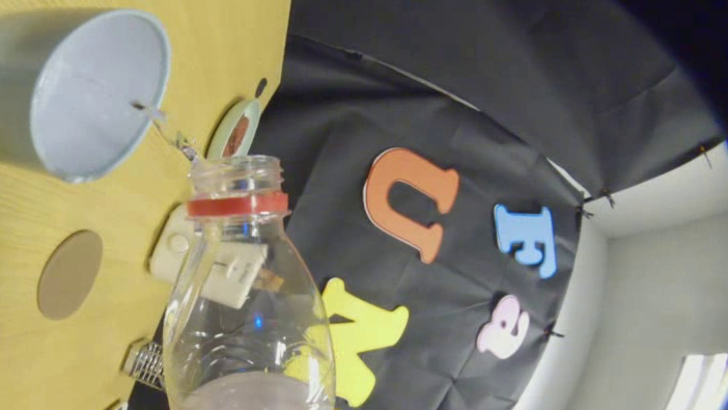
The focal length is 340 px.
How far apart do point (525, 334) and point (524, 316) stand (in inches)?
3.59

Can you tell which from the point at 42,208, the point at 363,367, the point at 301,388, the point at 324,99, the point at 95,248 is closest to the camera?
the point at 301,388

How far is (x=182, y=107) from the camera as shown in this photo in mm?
415

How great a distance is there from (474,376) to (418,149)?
2.973 ft

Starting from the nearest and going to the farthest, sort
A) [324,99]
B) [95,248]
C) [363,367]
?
[95,248] → [363,367] → [324,99]

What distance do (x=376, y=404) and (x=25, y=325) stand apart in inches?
38.35

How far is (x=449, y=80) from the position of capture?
42.01 inches

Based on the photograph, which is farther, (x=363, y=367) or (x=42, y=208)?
(x=363, y=367)

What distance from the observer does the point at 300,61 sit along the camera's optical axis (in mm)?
1024

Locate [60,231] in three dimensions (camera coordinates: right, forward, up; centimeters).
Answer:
(-27.1, 22.0, -1.1)

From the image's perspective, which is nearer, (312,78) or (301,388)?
(301,388)

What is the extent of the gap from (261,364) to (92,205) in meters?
0.31

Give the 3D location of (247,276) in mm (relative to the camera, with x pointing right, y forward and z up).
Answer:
(-34, 93, -24)

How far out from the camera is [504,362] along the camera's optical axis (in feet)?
3.70

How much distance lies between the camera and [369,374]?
0.88 meters

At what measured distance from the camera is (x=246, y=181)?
0.328ft

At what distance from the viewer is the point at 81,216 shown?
251mm

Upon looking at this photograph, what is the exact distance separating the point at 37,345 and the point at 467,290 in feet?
3.72

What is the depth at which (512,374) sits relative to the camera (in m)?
1.15

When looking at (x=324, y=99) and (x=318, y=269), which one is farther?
(x=324, y=99)

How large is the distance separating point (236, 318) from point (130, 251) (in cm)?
40.8

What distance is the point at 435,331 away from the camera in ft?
3.29

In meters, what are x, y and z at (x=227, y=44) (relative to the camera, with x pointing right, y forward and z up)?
(-0.191, 0.483, 0.324)
